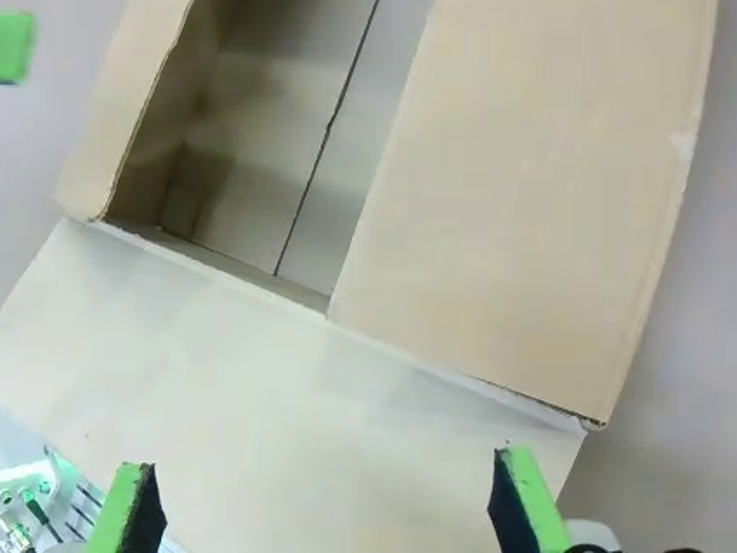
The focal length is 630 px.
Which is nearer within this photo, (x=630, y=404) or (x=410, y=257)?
(x=410, y=257)

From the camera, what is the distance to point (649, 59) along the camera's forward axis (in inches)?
9.25

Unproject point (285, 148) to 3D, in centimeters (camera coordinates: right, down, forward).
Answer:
(-5.7, -9.0, 42.9)

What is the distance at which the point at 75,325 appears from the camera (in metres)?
0.338

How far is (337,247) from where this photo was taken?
40.5 cm

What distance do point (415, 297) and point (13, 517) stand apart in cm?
62.4

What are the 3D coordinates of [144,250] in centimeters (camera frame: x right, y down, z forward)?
(-12.9, -1.6, 34.7)

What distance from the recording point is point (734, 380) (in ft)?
1.007

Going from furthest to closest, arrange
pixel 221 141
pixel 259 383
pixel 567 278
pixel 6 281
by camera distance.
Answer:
1. pixel 6 281
2. pixel 221 141
3. pixel 259 383
4. pixel 567 278

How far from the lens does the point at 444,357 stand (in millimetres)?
238

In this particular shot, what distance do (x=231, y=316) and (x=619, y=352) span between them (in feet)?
0.610

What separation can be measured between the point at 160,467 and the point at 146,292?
102 millimetres

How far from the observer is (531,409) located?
0.828ft

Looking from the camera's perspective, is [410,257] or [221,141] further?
[221,141]

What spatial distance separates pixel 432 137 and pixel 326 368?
11.5 cm

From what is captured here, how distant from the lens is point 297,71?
434 mm

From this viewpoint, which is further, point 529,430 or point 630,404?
point 630,404

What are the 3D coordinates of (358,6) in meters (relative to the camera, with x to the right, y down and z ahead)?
(-0.004, -0.193, 0.420)

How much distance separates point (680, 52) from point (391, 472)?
0.714 feet

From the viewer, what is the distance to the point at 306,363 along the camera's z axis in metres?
0.289

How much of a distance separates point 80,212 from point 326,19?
221 mm

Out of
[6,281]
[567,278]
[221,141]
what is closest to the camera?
[567,278]

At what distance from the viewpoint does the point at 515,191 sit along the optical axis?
238mm
